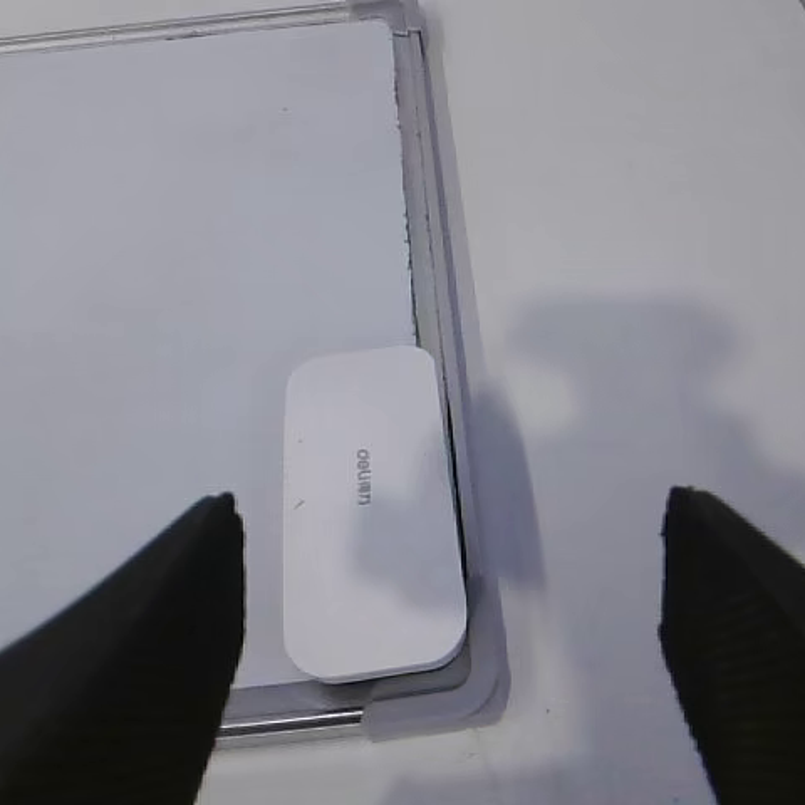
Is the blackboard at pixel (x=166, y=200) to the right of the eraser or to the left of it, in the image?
left

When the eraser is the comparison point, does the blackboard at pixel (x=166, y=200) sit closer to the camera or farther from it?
farther

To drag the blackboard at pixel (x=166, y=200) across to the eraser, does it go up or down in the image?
down

